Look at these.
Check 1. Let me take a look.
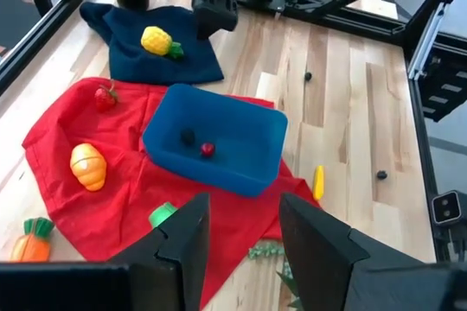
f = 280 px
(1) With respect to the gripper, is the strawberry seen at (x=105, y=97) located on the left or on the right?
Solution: I'd say left.
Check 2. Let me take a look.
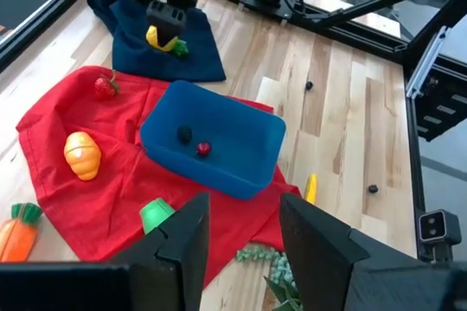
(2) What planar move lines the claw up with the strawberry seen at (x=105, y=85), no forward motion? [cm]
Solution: The move is 20.1 cm left and 1.3 cm up.
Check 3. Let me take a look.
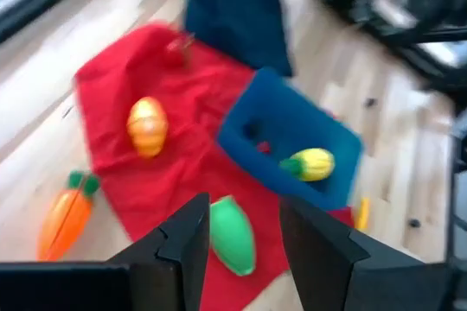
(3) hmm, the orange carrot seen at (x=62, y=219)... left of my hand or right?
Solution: Should be left.
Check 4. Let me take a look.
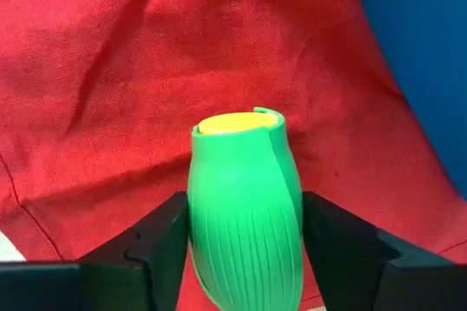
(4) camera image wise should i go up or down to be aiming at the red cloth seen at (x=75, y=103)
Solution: Needs to go up.
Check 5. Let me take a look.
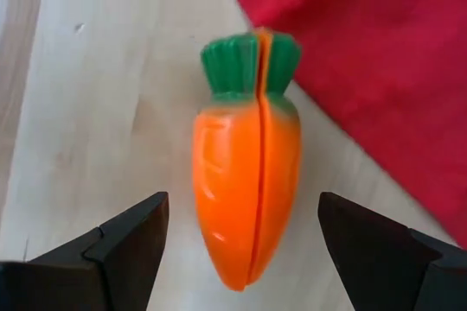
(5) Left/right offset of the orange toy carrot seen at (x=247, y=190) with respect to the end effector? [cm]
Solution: Just about 0.3 cm left.
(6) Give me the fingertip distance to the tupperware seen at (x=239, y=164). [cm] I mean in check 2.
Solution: Estimated at 34.6 cm.
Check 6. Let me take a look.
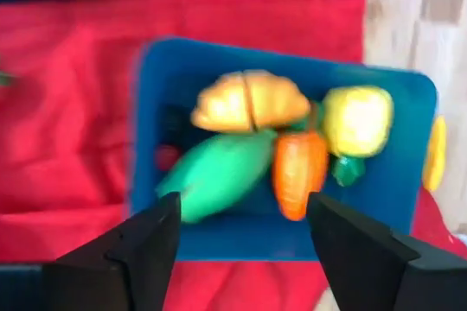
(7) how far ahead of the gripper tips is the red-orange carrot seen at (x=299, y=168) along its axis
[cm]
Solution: Estimated 8.0 cm.
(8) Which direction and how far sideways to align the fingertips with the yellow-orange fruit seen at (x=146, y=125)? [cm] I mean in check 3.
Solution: 10.1 cm left, more or less.
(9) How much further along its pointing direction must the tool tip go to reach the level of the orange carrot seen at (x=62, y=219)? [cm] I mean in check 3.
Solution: Roughly 13.1 cm ahead of the tips.
